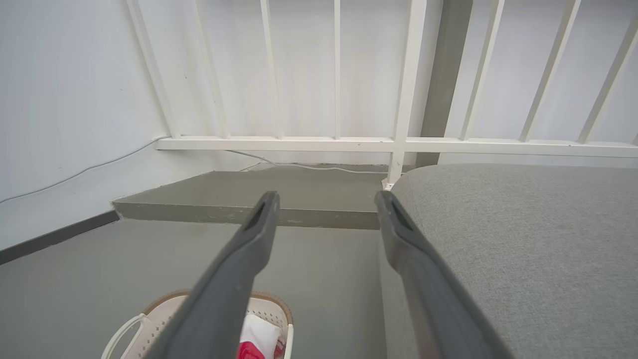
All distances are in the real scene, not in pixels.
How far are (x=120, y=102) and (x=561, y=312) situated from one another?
42.92 inches

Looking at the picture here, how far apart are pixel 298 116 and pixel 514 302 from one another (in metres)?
0.939

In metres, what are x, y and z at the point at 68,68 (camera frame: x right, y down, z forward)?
(-0.723, -0.318, 0.661)

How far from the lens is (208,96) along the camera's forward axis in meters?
0.929

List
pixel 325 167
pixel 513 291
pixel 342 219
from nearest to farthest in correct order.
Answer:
pixel 513 291
pixel 342 219
pixel 325 167

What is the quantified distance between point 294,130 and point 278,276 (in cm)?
63.0

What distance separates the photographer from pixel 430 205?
38.0cm

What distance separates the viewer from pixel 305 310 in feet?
1.884

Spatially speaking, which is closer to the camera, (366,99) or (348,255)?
(348,255)

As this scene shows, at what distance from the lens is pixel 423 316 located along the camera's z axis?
0.063 metres

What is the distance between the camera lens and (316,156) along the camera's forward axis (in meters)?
1.074

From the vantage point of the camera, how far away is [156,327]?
44.1 cm

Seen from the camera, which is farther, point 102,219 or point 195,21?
point 102,219

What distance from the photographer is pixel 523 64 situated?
770 millimetres

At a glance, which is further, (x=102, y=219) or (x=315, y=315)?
(x=102, y=219)

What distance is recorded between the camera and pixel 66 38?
2.080 feet

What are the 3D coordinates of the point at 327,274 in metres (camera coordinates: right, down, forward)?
(0.023, 0.260, 0.660)

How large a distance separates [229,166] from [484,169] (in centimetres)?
96.5

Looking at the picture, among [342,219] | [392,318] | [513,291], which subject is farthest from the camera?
[342,219]

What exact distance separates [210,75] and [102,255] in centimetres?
66.5

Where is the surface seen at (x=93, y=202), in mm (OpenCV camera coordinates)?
(-794, 86, 831)

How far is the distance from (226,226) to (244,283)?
83.9 cm

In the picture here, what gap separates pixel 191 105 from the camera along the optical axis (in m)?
0.907
